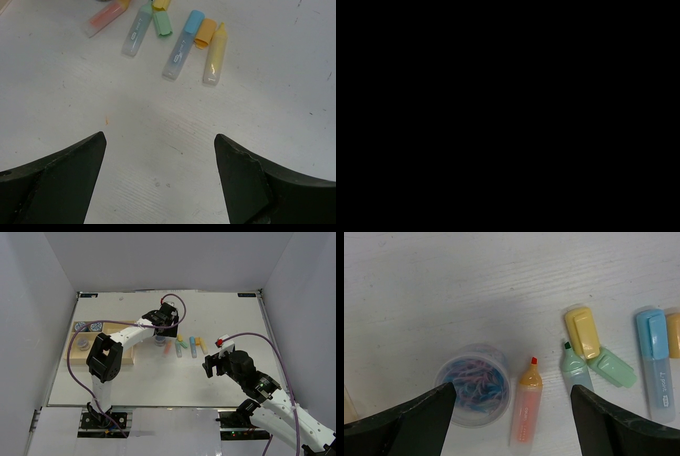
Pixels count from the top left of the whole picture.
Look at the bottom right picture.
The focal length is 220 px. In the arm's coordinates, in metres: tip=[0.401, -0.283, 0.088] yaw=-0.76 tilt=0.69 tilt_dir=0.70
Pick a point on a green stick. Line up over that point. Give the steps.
Green stick: at (575, 370)
Where the gripper would land: (508, 367)
Gap right in the image: about 0.062 m
Gap up in the image: about -0.001 m
Image right, in the arm's axes = (cos(yaw), sin(yaw)) = (cos(-0.76), sin(-0.76)) = (0.725, -0.689)
Image up, in the arm's axes = (-sin(yaw), cos(yaw)) = (0.689, 0.725)
Move = gap right * image right + gap up * image up = 0.062 * (0.725, -0.689) + (-0.001) * (0.689, 0.725) = (0.044, -0.043) m
Target = tip + move = (0.401, -0.283) + (0.044, -0.043) = (0.445, -0.326) m
Distance to move = sqrt(0.044^2 + (-0.043)^2) = 0.062 m
Lined up before moving (within 0.02 m)? 0.062 >= 0.02, so no
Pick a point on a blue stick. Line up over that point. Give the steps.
Blue stick: at (656, 365)
Where the gripper would land: (508, 367)
Gap right in the image: about 0.139 m
Gap up in the image: about 0.004 m
Image right, in the arm's axes = (cos(yaw), sin(yaw)) = (cos(-0.76), sin(-0.76)) = (0.725, -0.689)
Image up, in the arm's axes = (-sin(yaw), cos(yaw)) = (0.689, 0.725)
Move = gap right * image right + gap up * image up = 0.139 * (0.725, -0.689) + 0.004 * (0.689, 0.725) = (0.104, -0.093) m
Target = tip + move = (0.401, -0.283) + (0.104, -0.093) = (0.505, -0.376) m
Distance to move = sqrt(0.104^2 + (-0.093)^2) = 0.140 m
Lined up before moving (within 0.02 m)? 0.140 >= 0.02, so no
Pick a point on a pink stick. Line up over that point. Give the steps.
Pink stick: at (526, 407)
Where the gripper would land: (508, 367)
Gap right in the image: about 0.017 m
Gap up in the image: about -0.036 m
Image right, in the arm's axes = (cos(yaw), sin(yaw)) = (cos(-0.76), sin(-0.76)) = (0.725, -0.689)
Image up, in the arm's axes = (-sin(yaw), cos(yaw)) = (0.689, 0.725)
Move = gap right * image right + gap up * image up = 0.017 * (0.725, -0.689) + (-0.036) * (0.689, 0.725) = (-0.012, -0.038) m
Target = tip + move = (0.401, -0.283) + (-0.012, -0.038) = (0.389, -0.321) m
Distance to move = sqrt((-0.012)^2 + (-0.038)^2) = 0.040 m
Lined up before moving (within 0.02 m)? 0.040 >= 0.02, so no
